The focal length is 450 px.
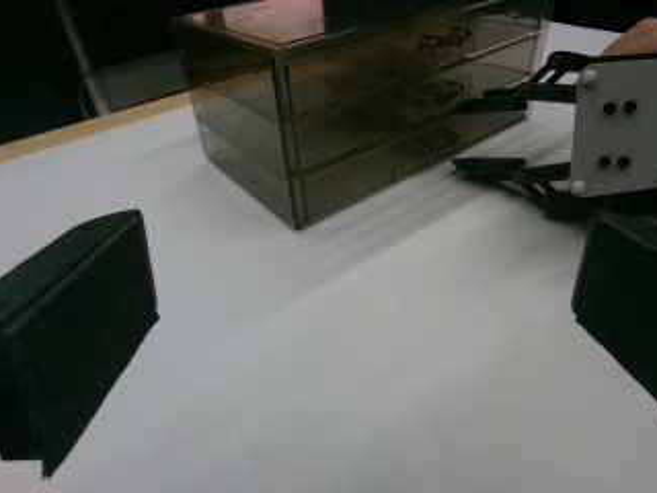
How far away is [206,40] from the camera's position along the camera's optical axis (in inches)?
10.27

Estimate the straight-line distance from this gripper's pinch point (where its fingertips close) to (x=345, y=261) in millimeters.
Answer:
143

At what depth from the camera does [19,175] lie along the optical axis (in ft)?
1.191

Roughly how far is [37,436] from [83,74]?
176.6 centimetres

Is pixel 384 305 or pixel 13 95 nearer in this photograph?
pixel 384 305

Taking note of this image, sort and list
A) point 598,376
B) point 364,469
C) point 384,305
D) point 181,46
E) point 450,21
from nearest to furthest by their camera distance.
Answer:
point 364,469
point 598,376
point 384,305
point 450,21
point 181,46

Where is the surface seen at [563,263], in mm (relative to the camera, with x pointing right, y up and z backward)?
(125, -9, -236)

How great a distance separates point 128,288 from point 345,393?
12.5 cm

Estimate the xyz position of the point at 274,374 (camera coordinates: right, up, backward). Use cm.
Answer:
(-2.4, -5.6, -19.5)

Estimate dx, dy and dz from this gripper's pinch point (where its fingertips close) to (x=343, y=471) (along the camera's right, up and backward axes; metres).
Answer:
(0.000, -0.086, -0.053)

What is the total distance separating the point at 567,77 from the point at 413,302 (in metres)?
0.337

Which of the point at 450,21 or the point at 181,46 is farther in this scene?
the point at 181,46

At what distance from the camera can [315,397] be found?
0.608 ft

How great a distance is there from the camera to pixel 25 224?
1.004ft

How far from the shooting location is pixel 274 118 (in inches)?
9.27

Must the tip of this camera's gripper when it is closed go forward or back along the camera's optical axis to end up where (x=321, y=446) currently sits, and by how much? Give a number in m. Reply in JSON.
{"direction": "forward", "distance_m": 0.061}

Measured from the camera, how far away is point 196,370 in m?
0.200

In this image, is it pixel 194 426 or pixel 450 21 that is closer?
pixel 194 426

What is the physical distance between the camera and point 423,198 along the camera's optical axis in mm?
294

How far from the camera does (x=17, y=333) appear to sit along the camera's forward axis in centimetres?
5.7

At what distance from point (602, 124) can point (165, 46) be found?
1.957 m

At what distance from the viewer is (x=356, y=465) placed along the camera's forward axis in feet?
0.532

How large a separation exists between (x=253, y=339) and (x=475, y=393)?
10.2 cm

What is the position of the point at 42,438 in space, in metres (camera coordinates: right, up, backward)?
(-0.040, -0.027, -0.062)

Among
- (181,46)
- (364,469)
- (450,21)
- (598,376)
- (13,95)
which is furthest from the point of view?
(13,95)

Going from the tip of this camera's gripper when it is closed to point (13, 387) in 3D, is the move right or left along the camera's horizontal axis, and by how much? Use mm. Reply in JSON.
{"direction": "left", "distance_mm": 47}

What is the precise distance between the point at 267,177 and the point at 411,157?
100mm
